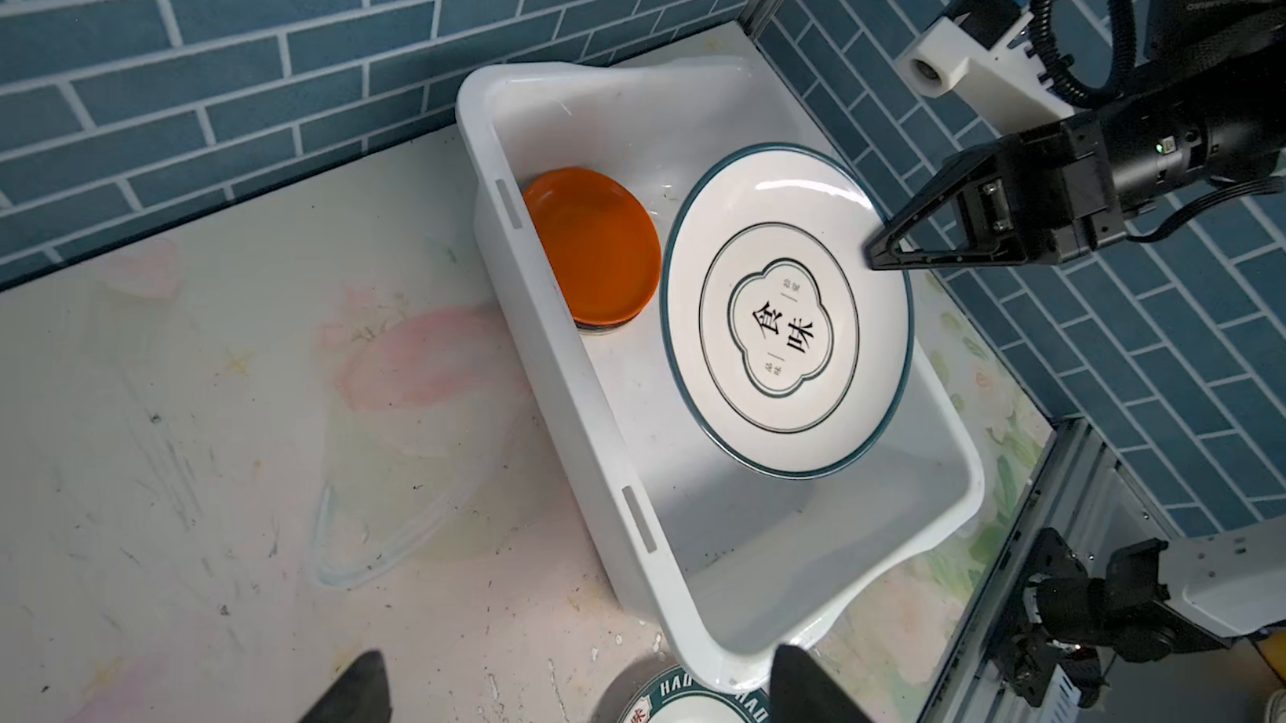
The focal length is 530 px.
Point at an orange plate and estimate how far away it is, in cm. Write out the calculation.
Location: (594, 227)
Opposite edges: (570, 168), (632, 317)
Size in pixels = √((632 − 570)² + (317 − 168)²) = 161 px
Actual size ≈ 14.6 cm
Distance = focal length × actual size / size in pixels = 530 × 14.6 / 161 = 48.1 cm
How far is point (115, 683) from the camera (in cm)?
31.9
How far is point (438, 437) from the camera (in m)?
0.433
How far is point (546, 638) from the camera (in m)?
0.411
